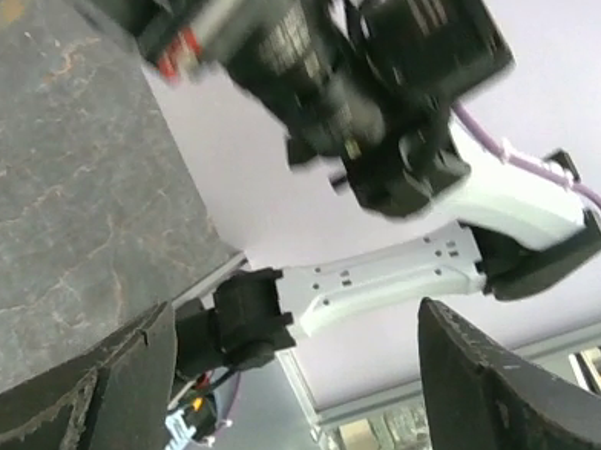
The spot at <175, 429> lies at roughly 60.2 cm from the camera.
As the crow flies, the spot at <560, 216> to the spot at <175, 429> is 41.5 cm.
Weighing the spot at <180, 3> against the spot at <560, 216> for camera distance, the nearer is the spot at <180, 3>.
The range from the camera to the spot at <370, 438> is 96.7 cm.
Between the spot at <189, 109> and the spot at <266, 49>, the one lying at greater depth is the spot at <189, 109>.
